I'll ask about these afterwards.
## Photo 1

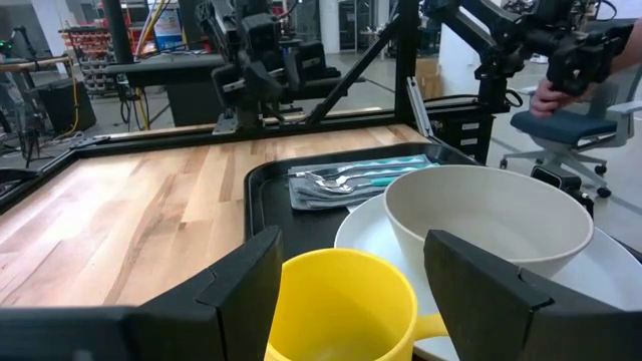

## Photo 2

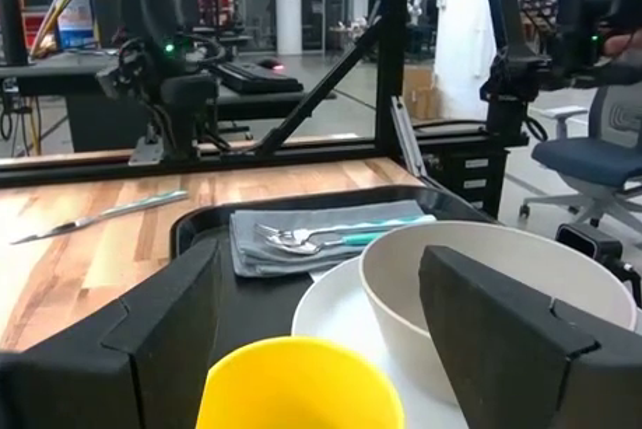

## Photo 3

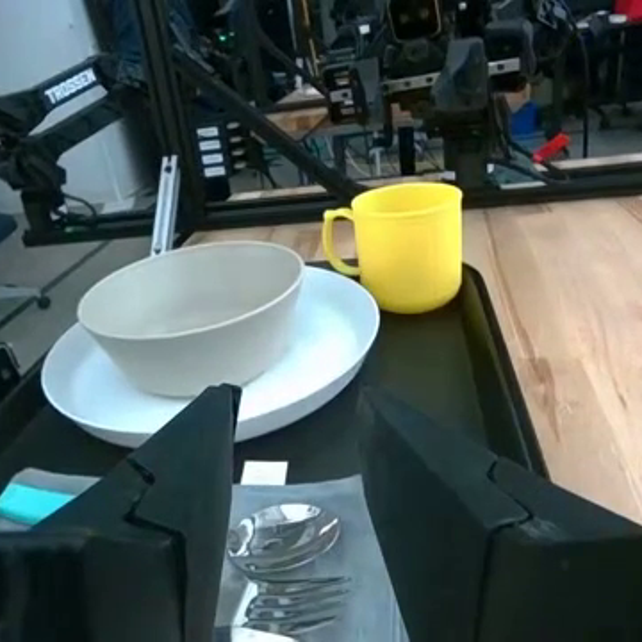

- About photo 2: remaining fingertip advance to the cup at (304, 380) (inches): 3.7
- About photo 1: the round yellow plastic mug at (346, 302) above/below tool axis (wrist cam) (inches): 4.2 down
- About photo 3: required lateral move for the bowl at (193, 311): left
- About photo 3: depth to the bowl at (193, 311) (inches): 19.8
